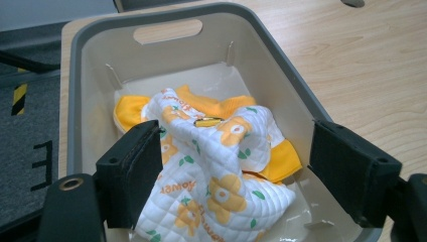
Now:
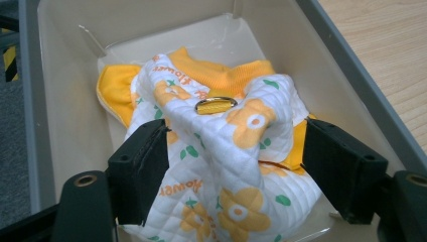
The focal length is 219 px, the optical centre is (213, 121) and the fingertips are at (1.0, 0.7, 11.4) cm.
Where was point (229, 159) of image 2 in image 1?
[217, 154]
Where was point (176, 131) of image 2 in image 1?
[177, 145]
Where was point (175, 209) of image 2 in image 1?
[172, 206]
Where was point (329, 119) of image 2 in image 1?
[301, 144]
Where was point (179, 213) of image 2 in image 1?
[175, 210]
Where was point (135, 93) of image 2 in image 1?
[144, 117]
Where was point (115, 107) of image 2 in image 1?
[126, 127]
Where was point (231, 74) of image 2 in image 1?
[222, 104]
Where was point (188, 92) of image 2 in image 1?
[189, 115]
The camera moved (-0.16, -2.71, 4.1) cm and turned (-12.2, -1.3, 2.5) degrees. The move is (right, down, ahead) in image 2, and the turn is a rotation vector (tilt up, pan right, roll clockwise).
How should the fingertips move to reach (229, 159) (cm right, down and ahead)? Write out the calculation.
Same point in image 1: (217, 154)
Lens distortion: small
Corrected for the turn = (217, 154) rotated by (12.2, 1.3, -2.5) degrees = (222, 107)
Disparity in y = 107 - 159 = -52 px
Pixels from centre = 107 - 121 = -14 px
Depth = (focal length × move down - pixels from centre × move ahead) / disparity = (219 × (-2.71) - (-14) × 4.1) / (-52) = (-593.49 - (-57.4)) / (-52) = -536.09 / (-52) = 10.3 cm
Right of the camera = (x - centre x) × depth / focal length = (229 - 213) × 10.3 / 219 = 0.8 cm
Down from the camera = (y - centre y) × depth / focal length = (159 - 121) × 10.3 / 219 = 1.8 cm
From the fingertips = (right, down, depth) - fingertips = (0.8, 1.8, 10.3) - (1.0, 0.7, 11.4) = (-0.2, 1.1, -1.1) cm
If I closed now, would that point be between the fingertips? yes
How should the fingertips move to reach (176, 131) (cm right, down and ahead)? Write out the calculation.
Same point in image 1: (177, 145)
Lens distortion: small
Corrected for the turn = (177, 145) rotated by (12.2, 1.3, -2.5) degrees = (182, 100)
Disparity in y = 100 - 131 = -31 px
Pixels from centre = 100 - 121 = -21 px
Depth = (focal length × move down - pixels from centre × move ahead) / disparity = (219 × (-2.71) - (-21) × 4.1) / (-31) = (-593.49 - (-86.1)) / (-31) = -507.39 / (-31) = 16.4 cm
Right of the camera = (x - centre x) × depth / focal length = (176 - 213) × 16.4 / 219 = -2.8 cm
Down from the camera = (y - centre y) × depth / focal length = (131 - 121) × 16.4 / 219 = 0.7 cm
From the fingertips = (right, down, depth) - fingertips = (-2.8, 0.7, 16.4) - (1.0, 0.7, 11.4) = (-3.8, 0.0, 5.0) cm
If I closed now, would that point be between the fingertips? no
